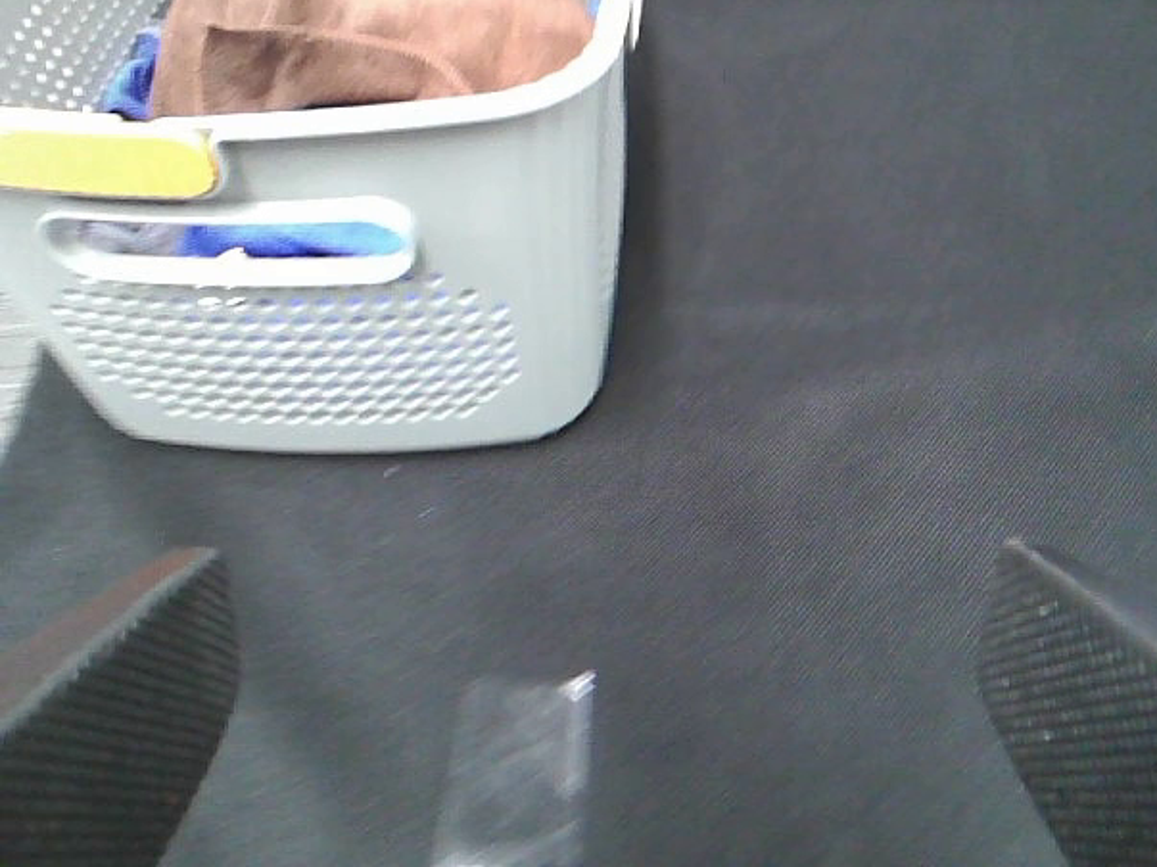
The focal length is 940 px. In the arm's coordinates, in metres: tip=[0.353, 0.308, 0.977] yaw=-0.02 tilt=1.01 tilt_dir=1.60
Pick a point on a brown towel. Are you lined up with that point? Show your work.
Brown towel: at (367, 33)
Spot straight below the gripper: below the image
Gap right in the image: about -0.123 m
Gap up in the image: about 0.354 m
Image right, in the arm's axes = (cos(yaw), sin(yaw)) = (cos(-0.02), sin(-0.02)) = (1.000, -0.020)
Image up, in the arm's axes = (-sin(yaw), cos(yaw)) = (0.020, 1.000)
Move = gap right * image right + gap up * image up = -0.123 * (1.000, -0.020) + 0.354 * (0.020, 1.000) = (-0.116, 0.356) m
Goal = tip + move = (0.353, 0.308) + (-0.116, 0.356) = (0.237, 0.664) m
Distance to move = sqrt((-0.116)^2 + 0.356^2) = 0.374 m
Lined up (within 0.02 m)? 0.374 >= 0.02, so no
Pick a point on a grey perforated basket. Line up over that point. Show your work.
Grey perforated basket: at (348, 330)
Spot straight below the gripper: below the image
Gap right in the image: about -0.101 m
Gap up in the image: about 0.170 m
Image right, in the arm's axes = (cos(yaw), sin(yaw)) = (cos(-0.02), sin(-0.02)) = (1.000, -0.020)
Image up, in the arm's axes = (-sin(yaw), cos(yaw)) = (0.020, 1.000)
Move = gap right * image right + gap up * image up = -0.101 * (1.000, -0.020) + 0.170 * (0.020, 1.000) = (-0.098, 0.172) m
Goal = tip + move = (0.353, 0.308) + (-0.098, 0.172) = (0.255, 0.480) m
Distance to move = sqrt((-0.098)^2 + 0.172^2) = 0.198 m
Lined up to begin with (within 0.02 m)? 0.198 >= 0.02, so no
